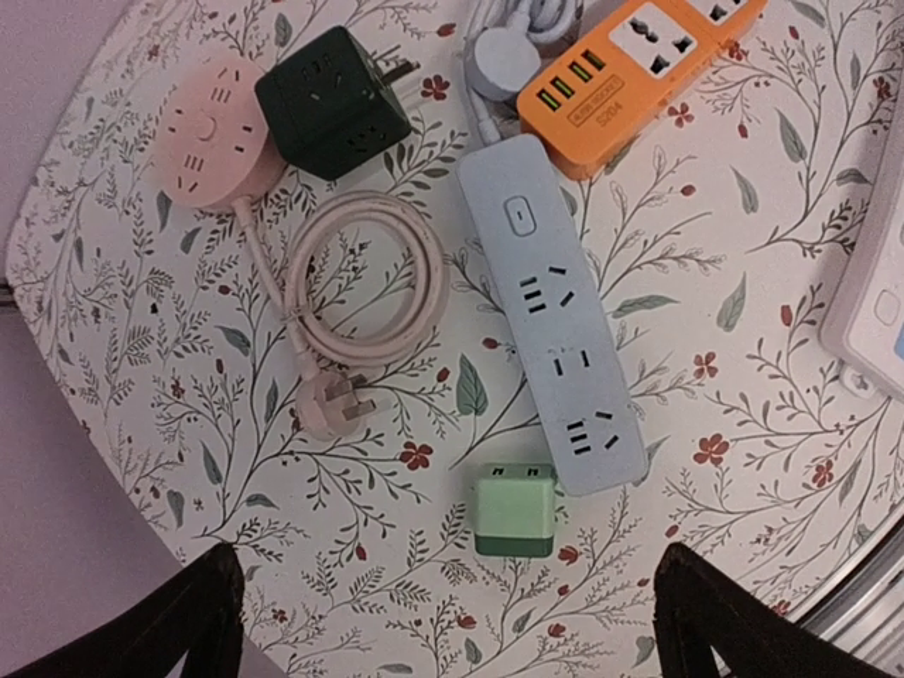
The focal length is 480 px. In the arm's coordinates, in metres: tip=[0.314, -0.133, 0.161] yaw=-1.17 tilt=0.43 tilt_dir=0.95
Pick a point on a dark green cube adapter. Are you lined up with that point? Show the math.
Dark green cube adapter: pixel (334, 113)
Going straight down, the gripper lands at: (520, 411)
Error right in the picture ~ -0.082 m
Error up in the picture ~ 0.145 m
Picture right, in the arm's axes = (cos(yaw), sin(yaw)) = (cos(-1.17), sin(-1.17)) = (0.390, -0.921)
Picture up, in the arm's axes = (-sin(yaw), cos(yaw)) = (0.921, 0.390)
Move = error right * picture right + error up * picture up = -0.082 * (0.390, -0.921) + 0.145 * (0.921, 0.390) = (0.102, 0.132) m
Goal = tip + move = (0.314, -0.133) + (0.102, 0.132) = (0.416, -0.001) m
Length of the move = sqrt(0.102**2 + 0.132**2) = 0.167 m
Lined up (within 0.02 m)? 0.167 >= 0.02, so no
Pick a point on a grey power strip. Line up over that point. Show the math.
Grey power strip: pixel (510, 184)
Going straight down, the gripper lands at: (520, 411)
Error right in the picture ~ -0.003 m
Error up in the picture ~ 0.112 m
Picture right, in the arm's axes = (cos(yaw), sin(yaw)) = (cos(-1.17), sin(-1.17)) = (0.390, -0.921)
Picture up, in the arm's axes = (-sin(yaw), cos(yaw)) = (0.921, 0.390)
Move = error right * picture right + error up * picture up = -0.003 * (0.390, -0.921) + 0.112 * (0.921, 0.390) = (0.102, 0.046) m
Goal = tip + move = (0.314, -0.133) + (0.102, 0.046) = (0.416, -0.087) m
Length of the move = sqrt(0.102**2 + 0.046**2) = 0.112 m
Lined up before moving (within 0.02 m)? 0.112 >= 0.02, so no
